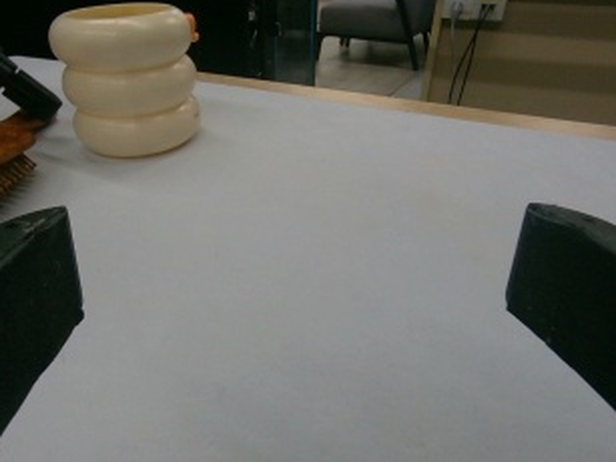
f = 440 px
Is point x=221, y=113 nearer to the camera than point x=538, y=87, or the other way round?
point x=221, y=113

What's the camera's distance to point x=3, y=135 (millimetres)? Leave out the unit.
265

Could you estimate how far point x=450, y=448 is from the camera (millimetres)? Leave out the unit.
148

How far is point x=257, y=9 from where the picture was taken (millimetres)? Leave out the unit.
1591

